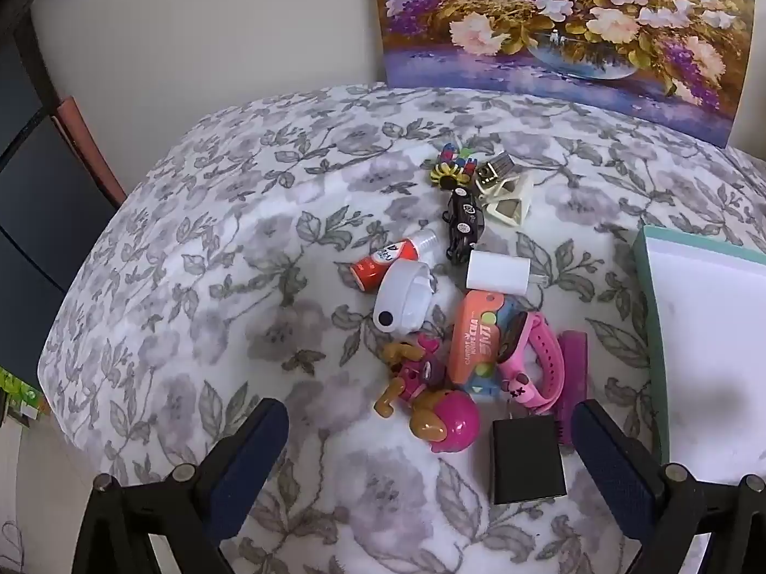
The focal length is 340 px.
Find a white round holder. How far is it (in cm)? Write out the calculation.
Pixel: (404, 298)
Endpoints: (394, 333), (415, 261)
Apparent size = sqrt((415 - 394)^2 + (333 - 261)^2) = 75 px
True size: about 4.9 cm
Distance from the camera = focal length * true size / apparent size = 340 * 4.9 / 75 = 22.2 cm
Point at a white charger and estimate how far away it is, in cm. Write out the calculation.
Pixel: (498, 272)
Endpoints: (505, 293), (510, 256)
Apparent size = sqrt((510 - 505)^2 + (293 - 256)^2) = 37 px
True size: about 2.5 cm
Distance from the camera = focal length * true size / apparent size = 340 * 2.5 / 37 = 23.0 cm
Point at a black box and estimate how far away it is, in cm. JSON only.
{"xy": [528, 458], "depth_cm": 16.5}
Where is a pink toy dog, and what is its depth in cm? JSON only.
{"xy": [434, 400], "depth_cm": 18.4}
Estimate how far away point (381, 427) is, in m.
0.209
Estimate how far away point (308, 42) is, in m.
0.451
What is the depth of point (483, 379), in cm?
20.2
